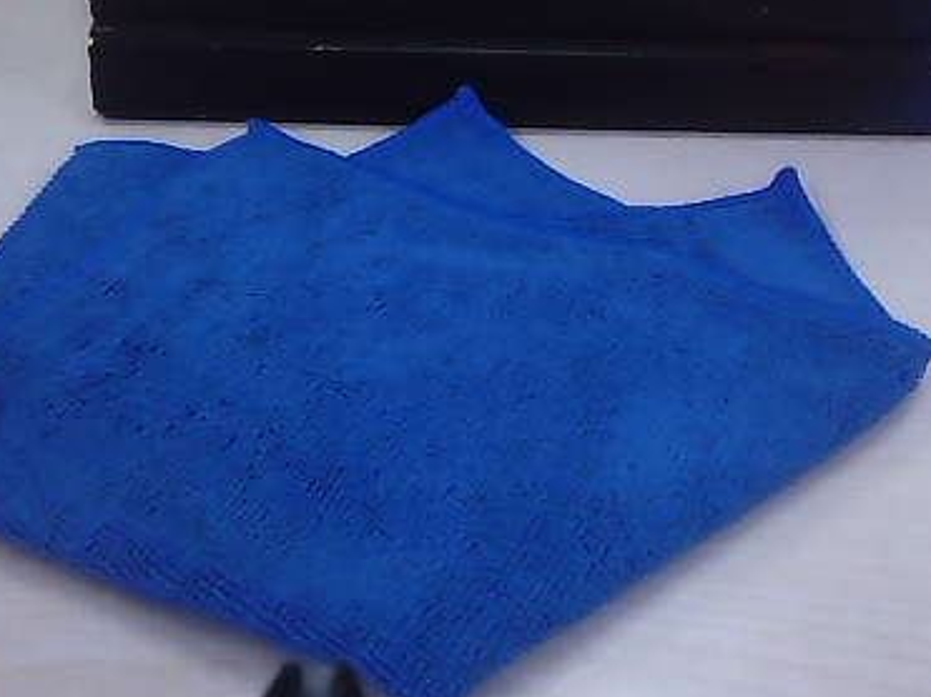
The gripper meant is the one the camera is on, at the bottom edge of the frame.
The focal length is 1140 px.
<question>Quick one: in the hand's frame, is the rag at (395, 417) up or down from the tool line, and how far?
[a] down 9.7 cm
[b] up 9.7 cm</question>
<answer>[a]</answer>
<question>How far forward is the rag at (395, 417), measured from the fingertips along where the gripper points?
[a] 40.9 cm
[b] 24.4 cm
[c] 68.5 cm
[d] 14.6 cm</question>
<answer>[d]</answer>
